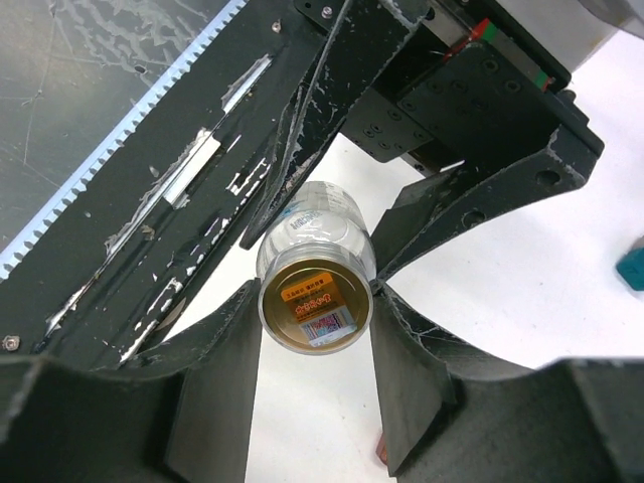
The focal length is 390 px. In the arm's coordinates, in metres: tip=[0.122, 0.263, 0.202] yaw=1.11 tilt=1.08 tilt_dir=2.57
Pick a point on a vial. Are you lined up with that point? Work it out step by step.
Vial: pixel (316, 259)
Going straight down, the gripper lands at: (272, 302)
Error right in the image ≈ -0.005 m (as if seen from straight overhead; perspective puts the point's pixel right of the landing spot)
Error up in the image ≈ 0.008 m
Image right, in the arm's axes = (cos(yaw), sin(yaw)) = (cos(1.11), sin(1.11)) = (0.445, 0.896)
Image up, in the arm's axes = (-sin(yaw), cos(yaw)) = (-0.896, 0.445)
Move = error right · image right + error up · image up = -0.005 · (0.445, 0.896) + 0.008 · (-0.896, 0.445) = (-0.009, -0.001) m
Target = tip + move = (0.122, 0.263) + (-0.009, -0.001) = (0.113, 0.262) m
Distance to move = √((-0.009)² + (-0.001)²) = 0.009 m
Lined up (within 0.02 m)? 0.009 < 0.02, so yes
